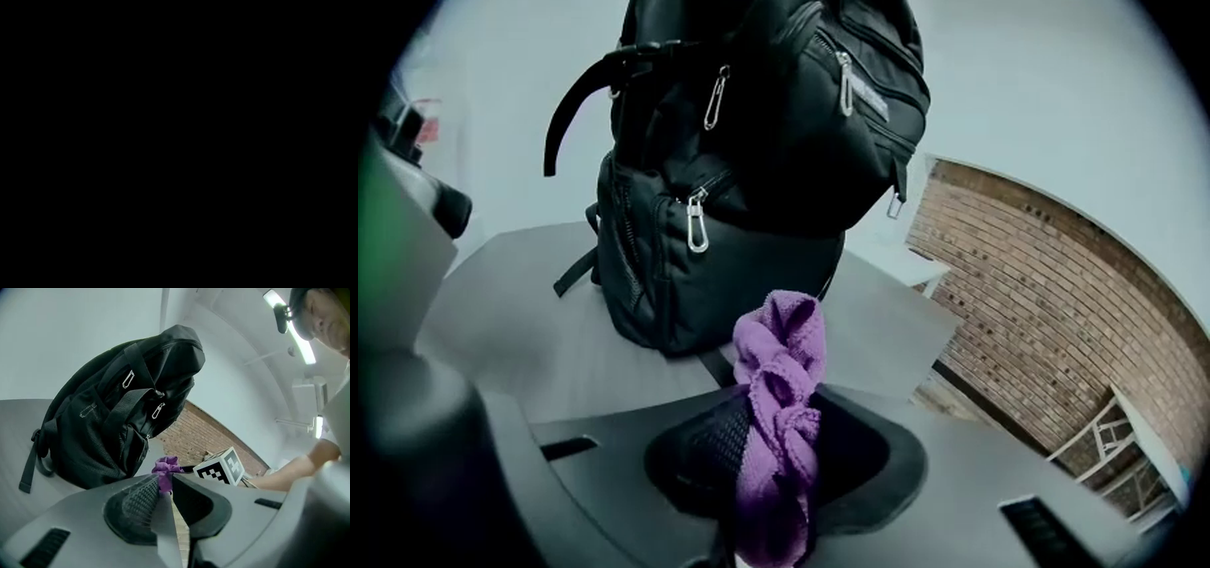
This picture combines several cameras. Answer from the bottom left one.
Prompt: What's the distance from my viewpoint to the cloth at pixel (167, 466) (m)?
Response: 0.272 m

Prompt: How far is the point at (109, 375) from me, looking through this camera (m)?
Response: 0.123 m

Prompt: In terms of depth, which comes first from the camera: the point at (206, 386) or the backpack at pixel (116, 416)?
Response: the backpack at pixel (116, 416)

